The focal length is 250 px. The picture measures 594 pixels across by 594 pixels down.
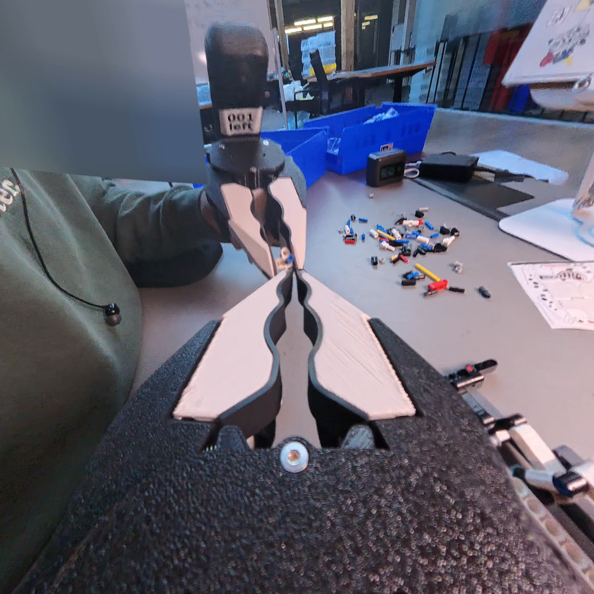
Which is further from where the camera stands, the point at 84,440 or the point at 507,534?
the point at 84,440

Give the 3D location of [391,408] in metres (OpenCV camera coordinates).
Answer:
(0.025, 0.029, 0.065)

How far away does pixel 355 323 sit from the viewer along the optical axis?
0.309 ft

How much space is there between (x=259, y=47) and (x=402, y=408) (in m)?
0.24

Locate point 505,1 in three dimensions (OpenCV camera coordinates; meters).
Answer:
(2.769, -3.912, 3.302)

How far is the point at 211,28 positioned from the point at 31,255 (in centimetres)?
22.3

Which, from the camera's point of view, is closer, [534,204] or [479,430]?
[479,430]

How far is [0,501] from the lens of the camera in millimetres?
162

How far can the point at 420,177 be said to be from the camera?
56.9cm

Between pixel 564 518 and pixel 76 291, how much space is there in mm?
378

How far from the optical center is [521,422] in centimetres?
15.7

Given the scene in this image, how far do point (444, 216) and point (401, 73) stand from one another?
10.869ft

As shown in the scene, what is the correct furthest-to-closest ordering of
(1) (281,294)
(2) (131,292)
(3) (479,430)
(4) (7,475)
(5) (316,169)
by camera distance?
(5) (316,169)
(2) (131,292)
(4) (7,475)
(1) (281,294)
(3) (479,430)

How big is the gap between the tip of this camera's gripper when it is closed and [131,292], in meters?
0.28

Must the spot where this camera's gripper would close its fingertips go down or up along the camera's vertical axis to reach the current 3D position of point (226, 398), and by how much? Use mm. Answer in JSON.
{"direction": "down", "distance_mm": 42}

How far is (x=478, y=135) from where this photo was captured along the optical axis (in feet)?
9.99

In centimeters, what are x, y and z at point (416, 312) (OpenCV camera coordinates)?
(13.5, 1.8, 28.1)

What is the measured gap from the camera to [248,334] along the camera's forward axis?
0.291 ft

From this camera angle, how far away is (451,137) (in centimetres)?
312.1

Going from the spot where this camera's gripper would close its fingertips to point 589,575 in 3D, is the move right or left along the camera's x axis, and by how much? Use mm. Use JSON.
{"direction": "right", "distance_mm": 113}

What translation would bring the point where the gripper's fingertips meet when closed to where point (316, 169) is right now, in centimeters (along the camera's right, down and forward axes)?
(4.7, -30.0, 45.9)

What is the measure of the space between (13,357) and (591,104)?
0.59 metres

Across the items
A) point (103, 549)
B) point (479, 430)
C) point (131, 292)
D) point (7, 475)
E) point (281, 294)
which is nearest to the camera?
point (103, 549)

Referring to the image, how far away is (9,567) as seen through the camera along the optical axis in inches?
6.11

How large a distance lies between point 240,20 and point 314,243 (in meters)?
2.44

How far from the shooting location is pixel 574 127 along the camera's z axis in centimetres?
279.5

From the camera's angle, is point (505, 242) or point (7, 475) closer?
point (7, 475)
